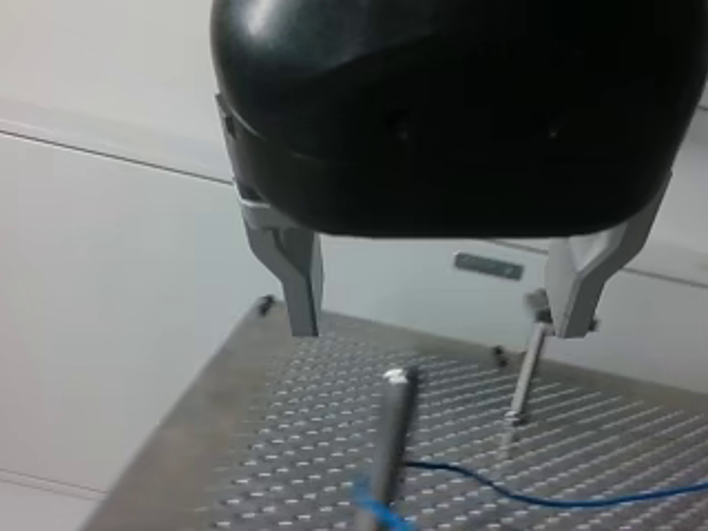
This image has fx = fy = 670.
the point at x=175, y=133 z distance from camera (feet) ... 4.0
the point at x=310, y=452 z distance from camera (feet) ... 1.4
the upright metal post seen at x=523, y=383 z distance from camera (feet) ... 1.8
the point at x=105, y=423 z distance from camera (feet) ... 4.3
